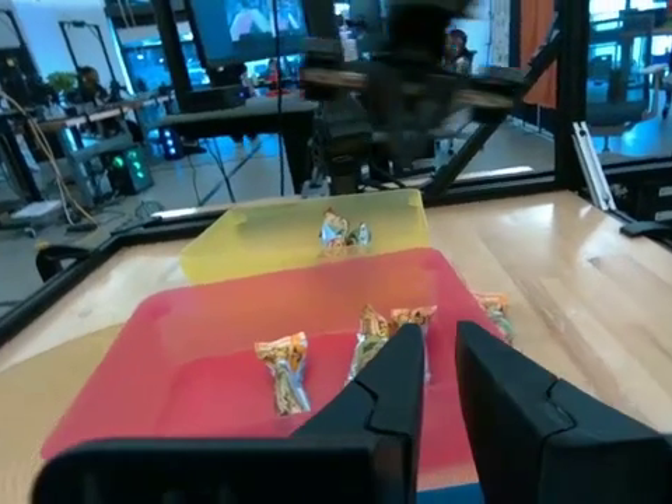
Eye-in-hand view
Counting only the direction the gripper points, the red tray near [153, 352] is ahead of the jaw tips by 219 millimetres.
